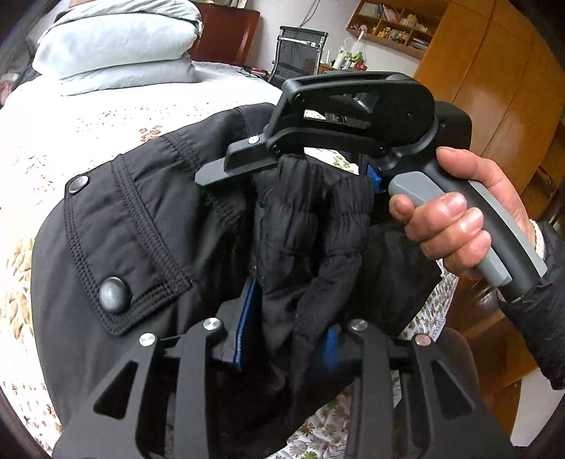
Operator: How far off is the point at 177,184 from the point at 233,263 in cm?
Robot: 6.6 centimeters.
Operator: Please determine how far apart the point at 348,248 and the spot @ 299,53 are. Give it in cm.
Robot: 144.7 centimeters.
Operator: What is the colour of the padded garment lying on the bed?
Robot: Black
Operator: Would the point at 247,99 be more than 100 centimeters from the camera in this shot? Write 1 for yes and 0 for no.
Robot: 0
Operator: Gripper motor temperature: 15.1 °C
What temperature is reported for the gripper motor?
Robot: The reported gripper motor temperature is 15.1 °C.
Operator: What depth would a depth sensor at the camera report for the spot @ 299,53 in cm?
Robot: 100.1 centimeters.
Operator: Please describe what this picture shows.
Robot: The picture shows a person's hand using a hand-held gripper device to grasp a padded garment on a bed in a room with wooden furniture.
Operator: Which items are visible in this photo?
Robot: A hand holding a gripper device, a garment, a bed with a floral cover, folded bedding, wooden cabinets and a wall shelf are visible.
